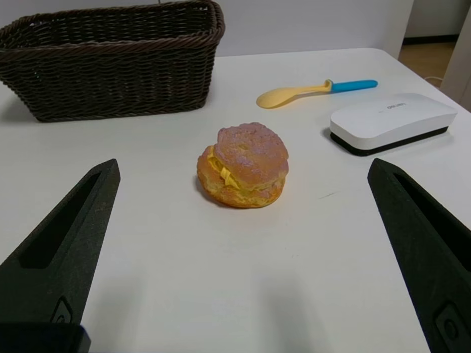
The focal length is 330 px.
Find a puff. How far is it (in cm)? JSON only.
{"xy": [242, 165], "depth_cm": 25.2}
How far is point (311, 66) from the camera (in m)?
0.540
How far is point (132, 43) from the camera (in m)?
0.353
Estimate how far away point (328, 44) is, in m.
0.598
